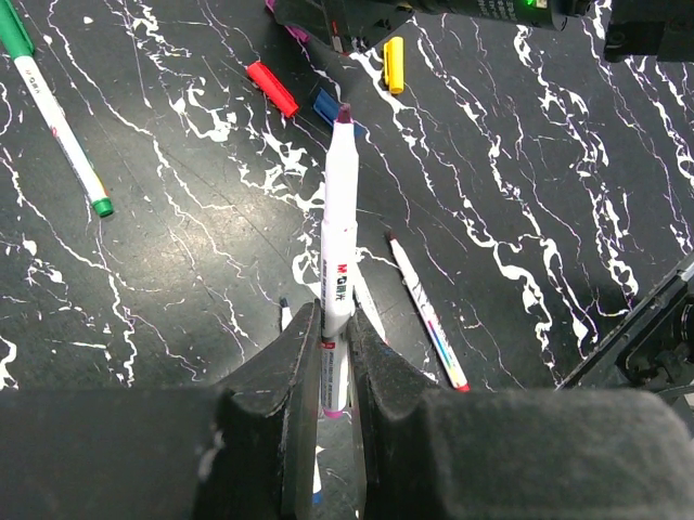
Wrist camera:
How far back from the lens is the red cap located at [271, 88]?
=> 28.9 centimeters.
From where this photo was taken, how far away is the green-ended pen located at [59, 113]?
=> 24.6 centimeters.
How far is the point at [551, 309] from where the picture was taken?
=> 36.4 centimeters.
If you measured from the camera, would the point at [290, 122] or the point at [162, 360] be closer?
=> The point at [162, 360].
Quick check: how far is the red cap located at [271, 88] from the green-ended pen located at [59, 113]?
=> 12.9 centimeters.
distance from camera to the point at [175, 269]?
=> 26.7 centimeters.
